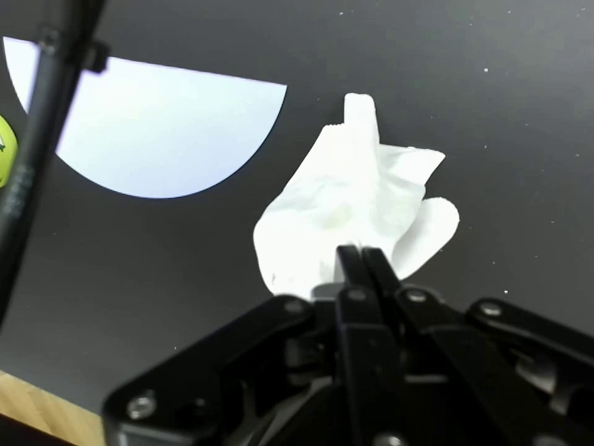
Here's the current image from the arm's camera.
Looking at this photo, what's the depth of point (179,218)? 432 mm
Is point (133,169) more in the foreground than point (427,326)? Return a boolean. false
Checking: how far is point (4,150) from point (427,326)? 438 mm
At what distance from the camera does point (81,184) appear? 433 mm
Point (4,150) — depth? 412 mm
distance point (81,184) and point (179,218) 102 mm
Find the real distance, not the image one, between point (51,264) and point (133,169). 146 mm
